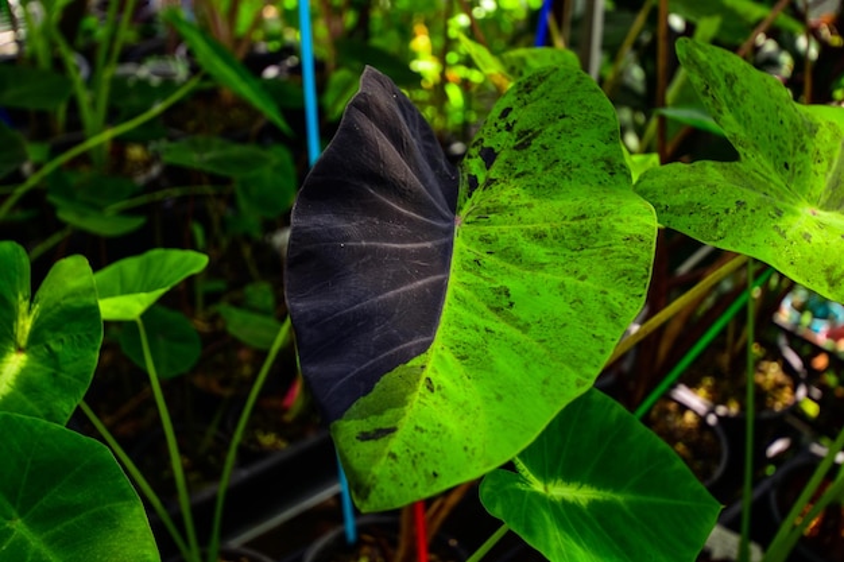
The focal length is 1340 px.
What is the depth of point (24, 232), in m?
1.849
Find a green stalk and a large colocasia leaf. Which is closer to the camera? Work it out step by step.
Green stalk: at (699, 348), depth ≈ 128.9 cm
Large colocasia leaf: at (461, 279), depth ≈ 95.7 cm
Depths: 95.7 < 128.9
Answer: large colocasia leaf
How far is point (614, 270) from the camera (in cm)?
93.3
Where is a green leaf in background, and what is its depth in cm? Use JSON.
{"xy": [225, 68], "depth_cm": 141.1}
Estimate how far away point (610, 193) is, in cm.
98.8
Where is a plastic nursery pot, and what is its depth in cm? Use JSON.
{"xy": [766, 382], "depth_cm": 171.9}
